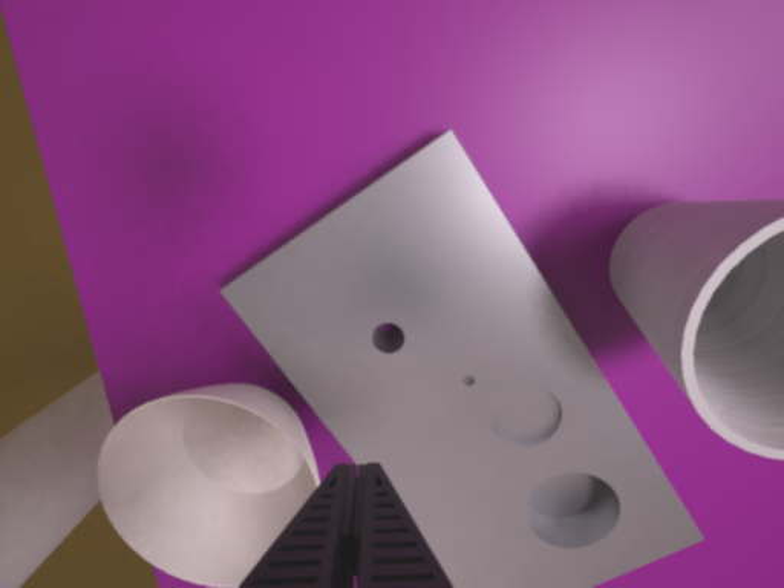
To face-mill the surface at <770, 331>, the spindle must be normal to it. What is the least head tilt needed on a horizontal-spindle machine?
8°.
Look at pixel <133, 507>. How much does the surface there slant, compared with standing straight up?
20°.
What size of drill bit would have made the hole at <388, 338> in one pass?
0.5 in.
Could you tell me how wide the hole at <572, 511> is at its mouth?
1.7 in.
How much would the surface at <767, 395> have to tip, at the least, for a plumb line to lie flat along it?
8°.
